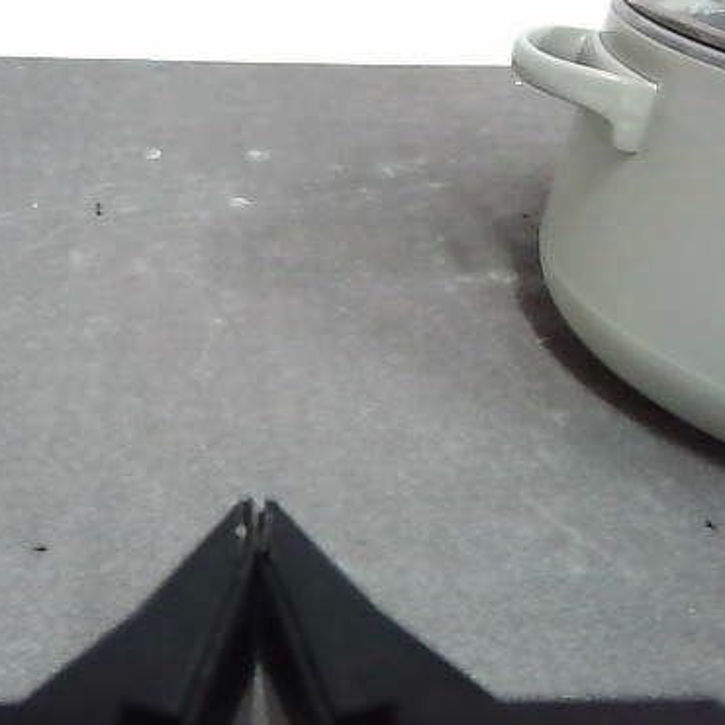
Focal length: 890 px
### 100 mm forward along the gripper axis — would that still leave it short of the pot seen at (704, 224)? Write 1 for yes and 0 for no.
1

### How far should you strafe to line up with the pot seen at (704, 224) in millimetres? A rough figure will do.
right 147

